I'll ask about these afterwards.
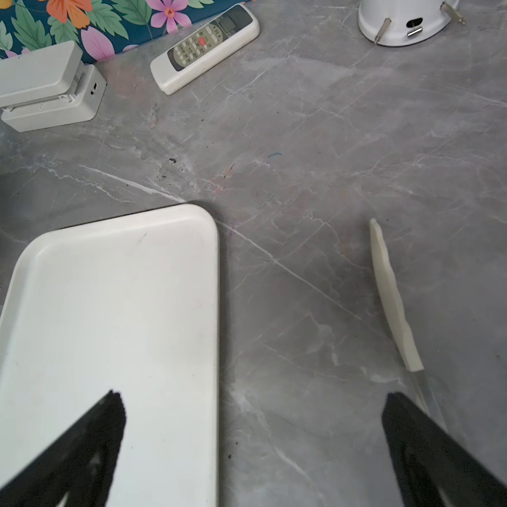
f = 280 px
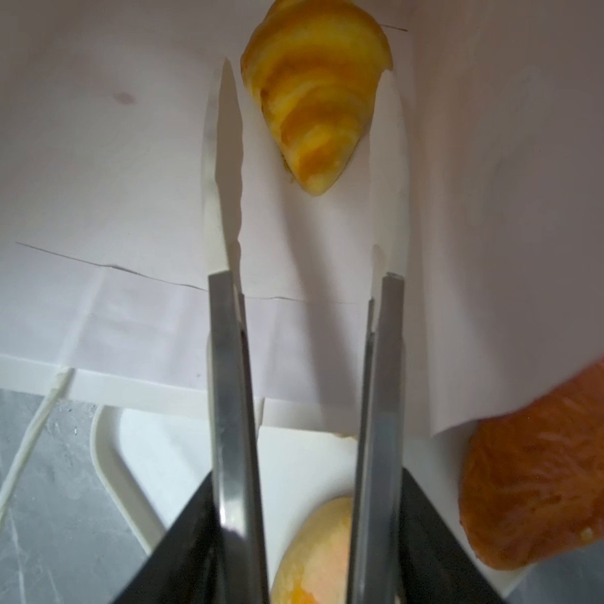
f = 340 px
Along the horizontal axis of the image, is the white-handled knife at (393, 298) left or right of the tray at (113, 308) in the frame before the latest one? Right
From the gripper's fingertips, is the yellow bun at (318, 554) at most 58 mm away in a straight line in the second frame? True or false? False
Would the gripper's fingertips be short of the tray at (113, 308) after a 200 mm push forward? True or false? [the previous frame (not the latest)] False
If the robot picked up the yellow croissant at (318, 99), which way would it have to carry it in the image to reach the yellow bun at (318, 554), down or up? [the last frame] Down
